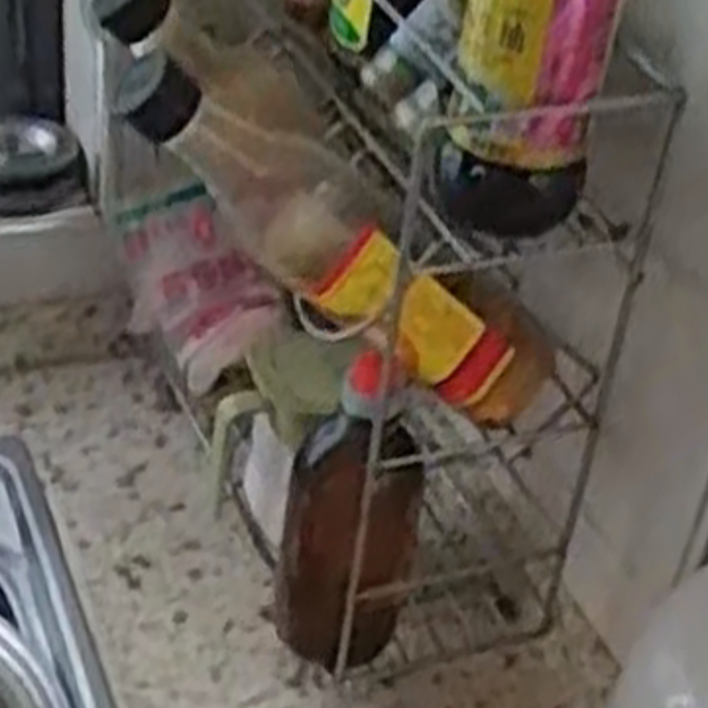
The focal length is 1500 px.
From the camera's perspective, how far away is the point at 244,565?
88.1 cm

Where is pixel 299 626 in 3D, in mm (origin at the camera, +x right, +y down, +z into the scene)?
(-27, 138, 752)

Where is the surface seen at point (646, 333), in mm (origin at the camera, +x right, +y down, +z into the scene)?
(142, -10, 728)

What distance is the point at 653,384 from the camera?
2.437 ft

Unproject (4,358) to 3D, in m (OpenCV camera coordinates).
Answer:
(-0.231, 0.004, 0.997)

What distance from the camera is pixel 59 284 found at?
975 millimetres

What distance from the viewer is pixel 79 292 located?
979 millimetres

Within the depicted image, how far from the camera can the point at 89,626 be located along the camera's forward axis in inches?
32.44

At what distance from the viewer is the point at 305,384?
2.485 feet

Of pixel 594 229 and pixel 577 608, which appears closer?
pixel 594 229

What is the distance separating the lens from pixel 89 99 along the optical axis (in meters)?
0.976

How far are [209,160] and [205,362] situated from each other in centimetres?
31.9

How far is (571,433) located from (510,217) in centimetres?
13.2

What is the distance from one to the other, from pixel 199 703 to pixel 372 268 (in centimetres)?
26.9

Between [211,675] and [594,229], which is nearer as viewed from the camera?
[594,229]

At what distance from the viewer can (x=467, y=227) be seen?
65.7 centimetres

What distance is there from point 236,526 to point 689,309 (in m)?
0.322

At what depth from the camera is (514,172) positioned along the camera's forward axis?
63.5cm

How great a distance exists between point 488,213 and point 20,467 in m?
0.409

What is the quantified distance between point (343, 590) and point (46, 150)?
40.7 centimetres
